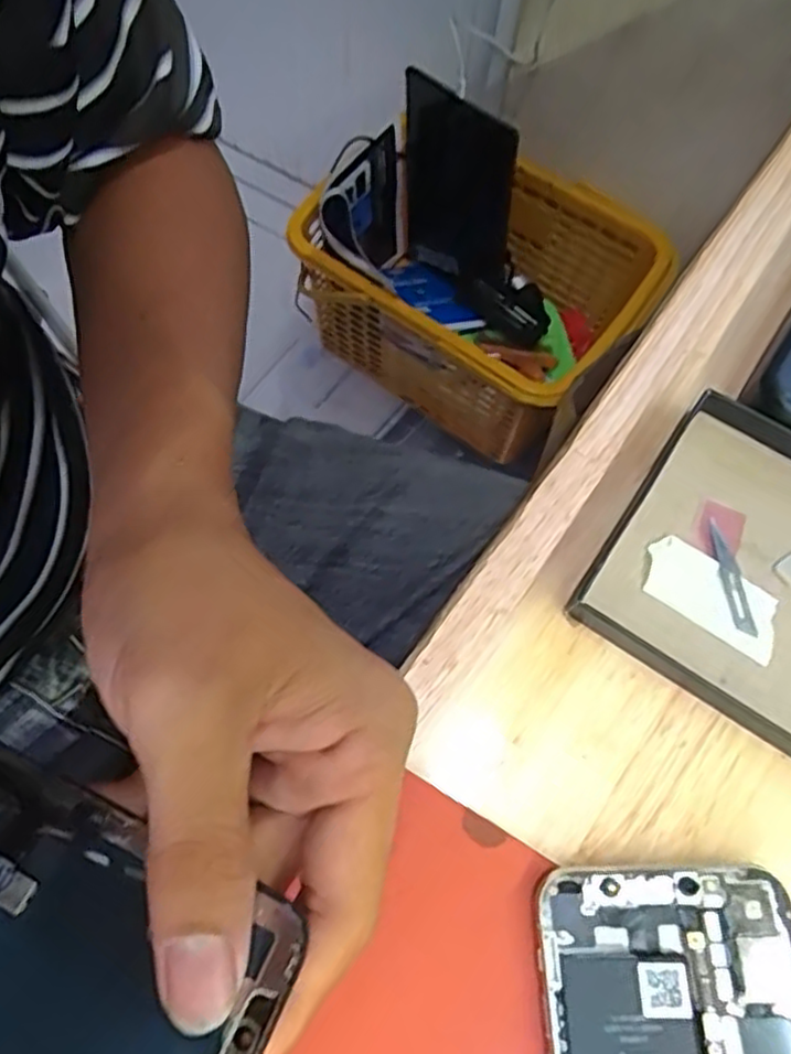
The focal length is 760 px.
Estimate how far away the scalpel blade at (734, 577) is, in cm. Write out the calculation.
Edges: (711, 518), (749, 636)
Physical span: about 4.2 cm
Span in the image = sqrt((749 - 711)^2 + (636 - 518)^2) = 124 px
Distance = focal length * physical span / span in the image = 760 * 4.2 / 124 = 25.7 cm
